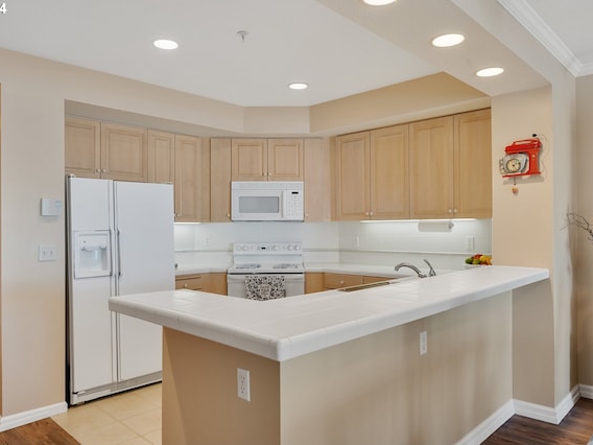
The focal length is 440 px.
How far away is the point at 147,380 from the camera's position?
360 centimetres

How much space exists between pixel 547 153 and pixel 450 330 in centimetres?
143

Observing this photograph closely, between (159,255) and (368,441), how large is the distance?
244cm

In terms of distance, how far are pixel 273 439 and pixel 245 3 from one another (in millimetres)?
2090

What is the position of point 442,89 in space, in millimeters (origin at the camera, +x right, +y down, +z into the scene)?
(1164, -1064, 3536)

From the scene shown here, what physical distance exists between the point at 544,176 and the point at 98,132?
3.40 metres

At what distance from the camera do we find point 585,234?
3.24m

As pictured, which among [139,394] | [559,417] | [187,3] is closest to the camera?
[187,3]

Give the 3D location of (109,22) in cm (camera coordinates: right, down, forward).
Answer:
(-109, -116, 256)

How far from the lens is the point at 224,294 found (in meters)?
4.41

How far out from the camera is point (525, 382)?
3037 millimetres

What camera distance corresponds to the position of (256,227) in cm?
507

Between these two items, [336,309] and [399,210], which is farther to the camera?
[399,210]

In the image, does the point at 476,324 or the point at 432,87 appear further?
the point at 432,87

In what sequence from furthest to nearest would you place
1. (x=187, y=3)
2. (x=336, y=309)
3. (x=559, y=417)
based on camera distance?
1. (x=559, y=417)
2. (x=187, y=3)
3. (x=336, y=309)

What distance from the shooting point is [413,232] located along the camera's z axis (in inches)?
177

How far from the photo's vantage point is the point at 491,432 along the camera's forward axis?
274 cm

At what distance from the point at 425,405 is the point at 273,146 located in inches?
125

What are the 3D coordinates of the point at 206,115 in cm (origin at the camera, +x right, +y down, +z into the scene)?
(-86, -101, 417)

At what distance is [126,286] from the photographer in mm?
3496

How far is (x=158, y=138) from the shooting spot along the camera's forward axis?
4.13 m

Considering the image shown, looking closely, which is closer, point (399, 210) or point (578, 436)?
point (578, 436)

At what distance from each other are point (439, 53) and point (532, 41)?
68 cm
